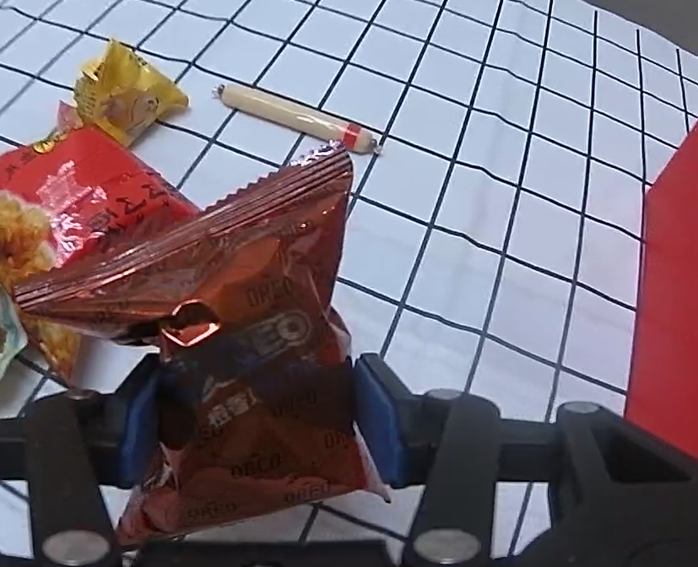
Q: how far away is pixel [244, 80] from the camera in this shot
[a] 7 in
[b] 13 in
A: [b] 13 in
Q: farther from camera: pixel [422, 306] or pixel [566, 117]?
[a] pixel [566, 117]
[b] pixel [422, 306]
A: [a] pixel [566, 117]
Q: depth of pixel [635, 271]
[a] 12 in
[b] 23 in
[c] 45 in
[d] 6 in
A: [a] 12 in
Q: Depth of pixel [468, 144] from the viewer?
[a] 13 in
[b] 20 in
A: [a] 13 in
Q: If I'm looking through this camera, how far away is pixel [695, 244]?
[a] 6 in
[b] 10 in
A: [b] 10 in
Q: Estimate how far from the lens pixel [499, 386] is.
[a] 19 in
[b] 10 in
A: [b] 10 in
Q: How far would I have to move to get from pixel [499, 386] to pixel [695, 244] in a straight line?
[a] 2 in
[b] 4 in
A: [b] 4 in
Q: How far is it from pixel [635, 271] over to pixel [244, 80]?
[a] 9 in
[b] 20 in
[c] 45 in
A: [a] 9 in
